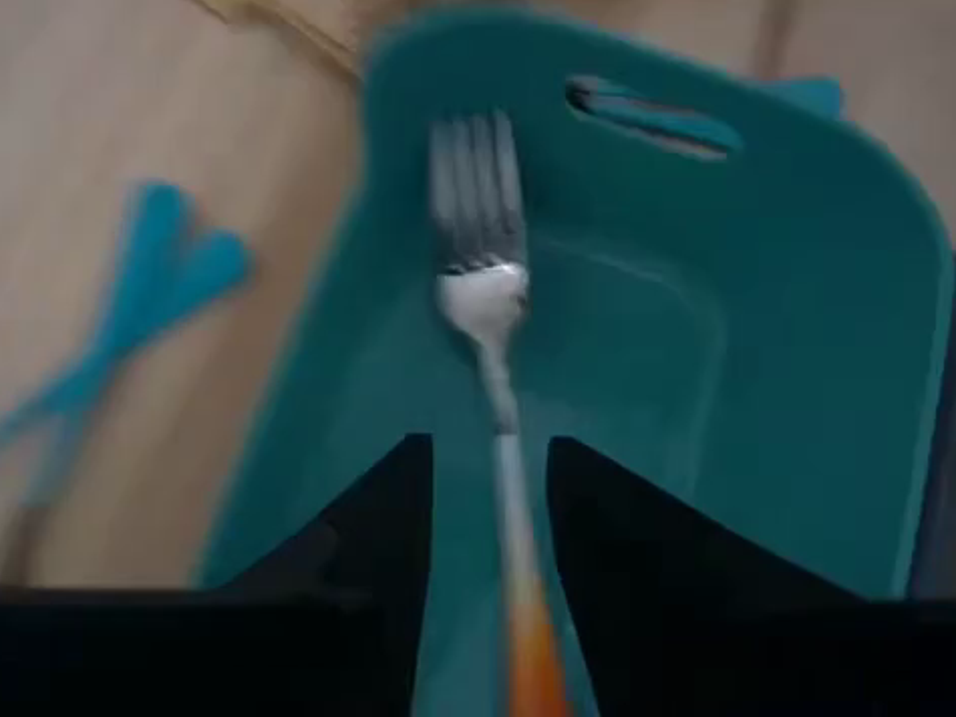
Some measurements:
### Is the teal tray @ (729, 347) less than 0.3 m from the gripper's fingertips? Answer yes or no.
Yes.

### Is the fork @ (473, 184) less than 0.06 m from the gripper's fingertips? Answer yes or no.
No.

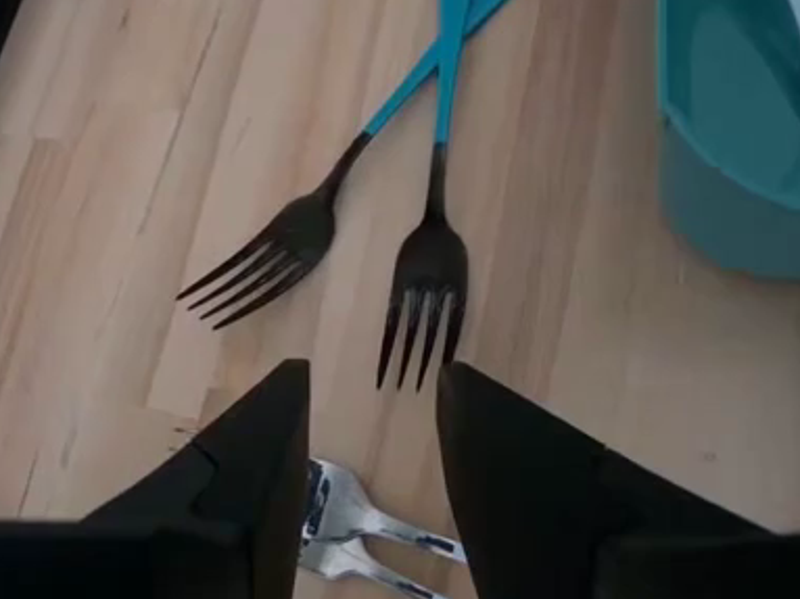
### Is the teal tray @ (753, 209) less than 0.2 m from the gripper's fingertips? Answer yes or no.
Yes.

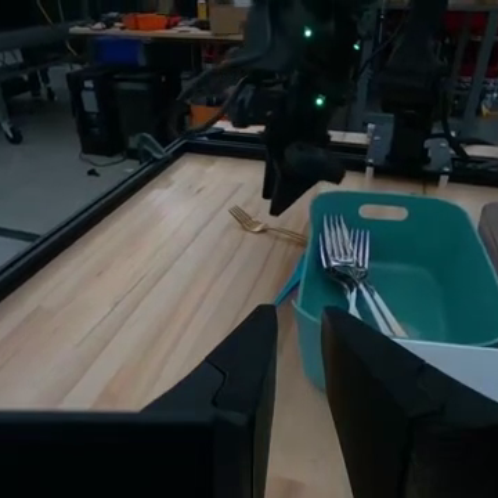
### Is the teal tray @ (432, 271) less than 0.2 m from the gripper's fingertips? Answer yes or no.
No.

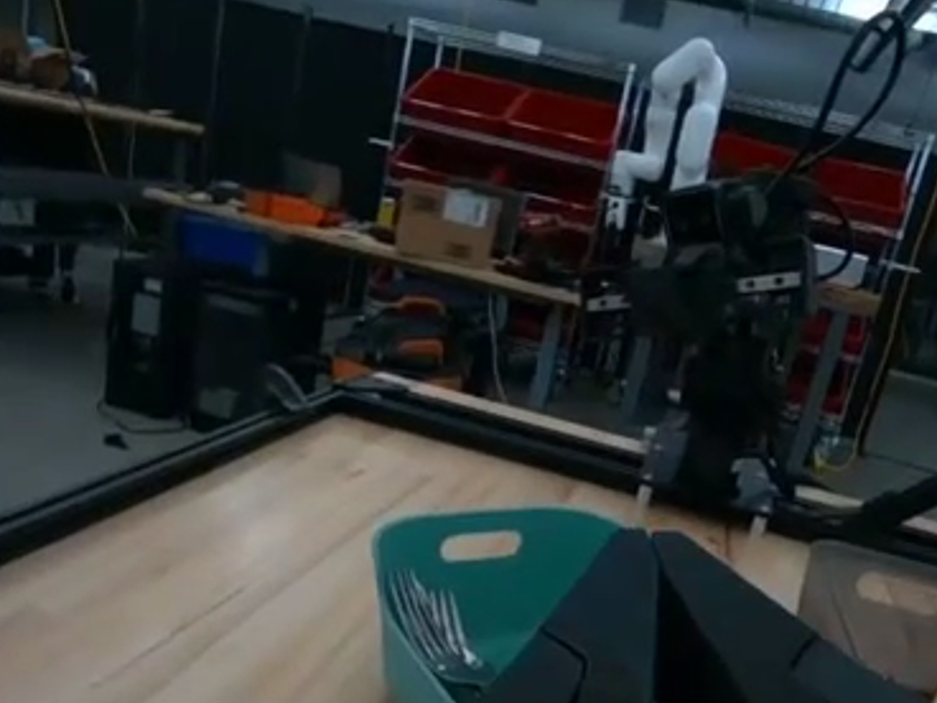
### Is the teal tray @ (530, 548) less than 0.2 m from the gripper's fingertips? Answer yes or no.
No.

